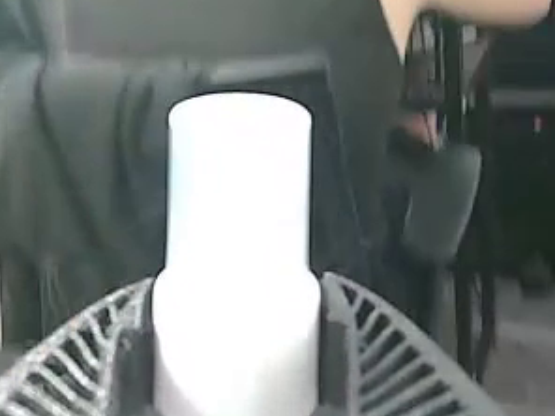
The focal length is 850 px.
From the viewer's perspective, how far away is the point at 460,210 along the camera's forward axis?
757mm

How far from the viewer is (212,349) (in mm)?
123

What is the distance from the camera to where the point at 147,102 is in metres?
0.60

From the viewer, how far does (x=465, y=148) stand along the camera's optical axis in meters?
0.84

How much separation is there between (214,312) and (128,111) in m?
0.49

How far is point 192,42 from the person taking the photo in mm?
688

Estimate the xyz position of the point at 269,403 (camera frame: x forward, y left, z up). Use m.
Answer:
(0.125, 0.001, -0.028)

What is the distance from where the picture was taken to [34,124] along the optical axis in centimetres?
61.9

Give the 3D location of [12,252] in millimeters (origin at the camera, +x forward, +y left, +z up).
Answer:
(670, 208, -34)

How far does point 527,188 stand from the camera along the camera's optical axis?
4.334 ft

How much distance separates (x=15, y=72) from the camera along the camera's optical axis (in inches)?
25.01

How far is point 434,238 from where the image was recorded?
2.385 feet

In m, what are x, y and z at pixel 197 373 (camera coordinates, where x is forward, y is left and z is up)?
(0.124, 0.011, -0.024)
